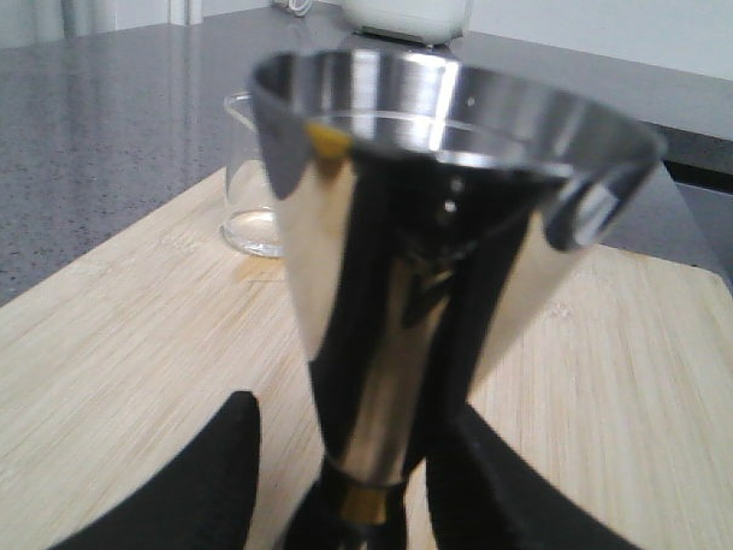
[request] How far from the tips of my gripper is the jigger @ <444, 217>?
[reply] 7.2 cm.
